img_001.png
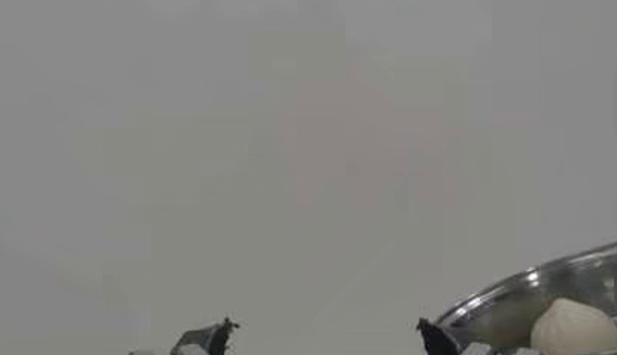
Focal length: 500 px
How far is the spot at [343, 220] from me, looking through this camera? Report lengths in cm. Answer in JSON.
{"result_cm": 62.4}
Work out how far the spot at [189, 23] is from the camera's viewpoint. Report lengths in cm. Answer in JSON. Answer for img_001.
{"result_cm": 60.1}
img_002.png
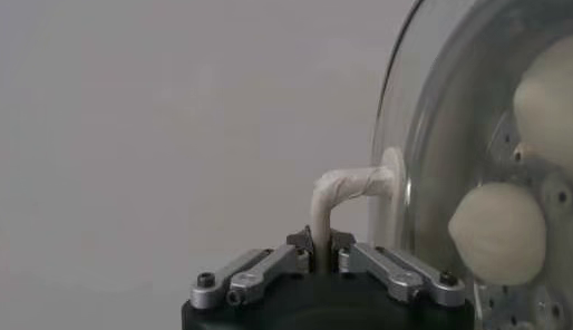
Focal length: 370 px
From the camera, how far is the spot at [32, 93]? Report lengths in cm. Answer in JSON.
{"result_cm": 46.8}
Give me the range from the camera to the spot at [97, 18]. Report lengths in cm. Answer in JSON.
{"result_cm": 45.7}
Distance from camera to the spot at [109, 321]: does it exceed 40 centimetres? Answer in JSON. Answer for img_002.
{"result": true}
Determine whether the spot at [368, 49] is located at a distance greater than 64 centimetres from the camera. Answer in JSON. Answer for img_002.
{"result": false}
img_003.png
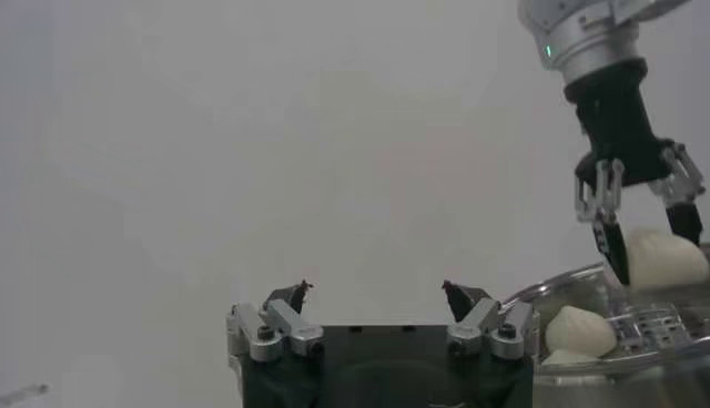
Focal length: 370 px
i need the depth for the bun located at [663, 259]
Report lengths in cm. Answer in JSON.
{"result_cm": 29.9}
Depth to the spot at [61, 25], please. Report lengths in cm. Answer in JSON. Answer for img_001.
{"result_cm": 57.3}
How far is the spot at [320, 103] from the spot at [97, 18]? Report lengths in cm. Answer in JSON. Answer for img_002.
{"result_cm": 29.9}
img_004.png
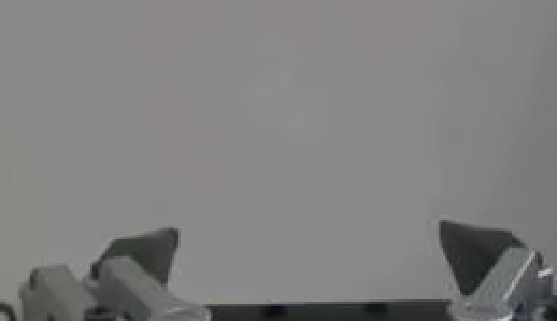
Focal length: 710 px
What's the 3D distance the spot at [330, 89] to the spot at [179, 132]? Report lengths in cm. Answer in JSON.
{"result_cm": 12.4}
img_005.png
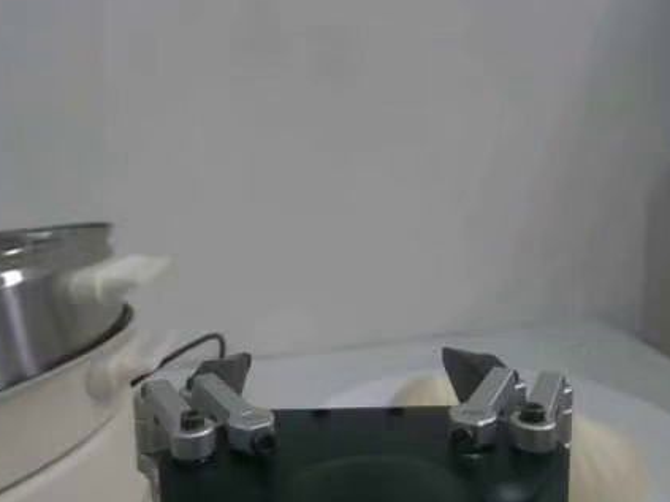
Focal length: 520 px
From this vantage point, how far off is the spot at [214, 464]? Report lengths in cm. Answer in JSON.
{"result_cm": 14.3}
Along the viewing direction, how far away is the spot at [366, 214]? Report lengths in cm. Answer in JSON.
{"result_cm": 66.4}
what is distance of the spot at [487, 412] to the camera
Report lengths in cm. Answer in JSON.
{"result_cm": 15.5}
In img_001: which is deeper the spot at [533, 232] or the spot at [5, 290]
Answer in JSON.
{"result": "spot at [533, 232]"}
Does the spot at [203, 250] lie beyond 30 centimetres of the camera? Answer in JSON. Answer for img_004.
{"result": true}
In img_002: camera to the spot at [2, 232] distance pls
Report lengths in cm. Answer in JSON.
{"result_cm": 48.7}
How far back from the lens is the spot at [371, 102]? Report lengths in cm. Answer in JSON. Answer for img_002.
{"result_cm": 45.2}
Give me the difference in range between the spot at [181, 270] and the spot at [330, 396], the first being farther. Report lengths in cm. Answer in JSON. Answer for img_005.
{"result_cm": 10.2}
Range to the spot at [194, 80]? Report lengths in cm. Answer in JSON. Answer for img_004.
{"result_cm": 54.8}
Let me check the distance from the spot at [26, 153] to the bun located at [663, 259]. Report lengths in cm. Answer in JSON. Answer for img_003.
{"result_cm": 79.1}
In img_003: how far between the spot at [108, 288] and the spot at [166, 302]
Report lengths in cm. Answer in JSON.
{"result_cm": 8.8}
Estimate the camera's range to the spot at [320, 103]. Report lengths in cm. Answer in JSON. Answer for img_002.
{"result_cm": 45.4}
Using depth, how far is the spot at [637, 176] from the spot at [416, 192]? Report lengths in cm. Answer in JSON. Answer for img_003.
{"result_cm": 34.2}
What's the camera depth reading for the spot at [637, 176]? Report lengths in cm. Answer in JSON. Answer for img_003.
{"result_cm": 31.5}
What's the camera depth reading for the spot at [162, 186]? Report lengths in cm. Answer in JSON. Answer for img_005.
{"result_cm": 63.5}
